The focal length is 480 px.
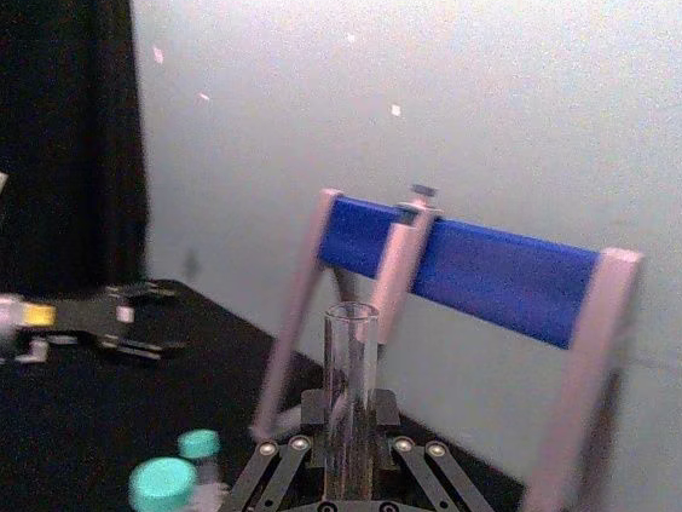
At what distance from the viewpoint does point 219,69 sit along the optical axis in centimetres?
78.2

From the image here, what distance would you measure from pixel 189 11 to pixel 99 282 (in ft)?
2.060

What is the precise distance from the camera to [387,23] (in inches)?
21.08

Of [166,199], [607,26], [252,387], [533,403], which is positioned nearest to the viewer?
[607,26]

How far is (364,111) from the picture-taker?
577mm

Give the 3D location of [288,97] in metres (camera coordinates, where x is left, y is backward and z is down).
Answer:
(0.075, -0.673, -0.225)

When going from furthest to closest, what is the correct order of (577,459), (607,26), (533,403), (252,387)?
(252,387), (533,403), (607,26), (577,459)

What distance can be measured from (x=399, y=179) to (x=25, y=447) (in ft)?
1.589

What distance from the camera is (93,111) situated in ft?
3.230

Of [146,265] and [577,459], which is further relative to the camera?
[146,265]

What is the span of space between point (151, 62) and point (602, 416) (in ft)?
3.178

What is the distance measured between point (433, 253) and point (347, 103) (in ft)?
0.927

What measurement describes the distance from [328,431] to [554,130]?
1.254ft

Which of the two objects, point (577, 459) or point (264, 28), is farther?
point (264, 28)

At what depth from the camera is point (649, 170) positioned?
1.246ft

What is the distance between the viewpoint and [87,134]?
987mm

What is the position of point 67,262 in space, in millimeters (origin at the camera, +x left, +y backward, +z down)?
(600, -1019, 13)

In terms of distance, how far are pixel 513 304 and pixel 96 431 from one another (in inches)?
17.40

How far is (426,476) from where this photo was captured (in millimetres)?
125

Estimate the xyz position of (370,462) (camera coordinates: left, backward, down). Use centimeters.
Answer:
(-0.9, -14.0, 6.1)

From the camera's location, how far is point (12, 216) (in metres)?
0.924

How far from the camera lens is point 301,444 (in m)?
0.137
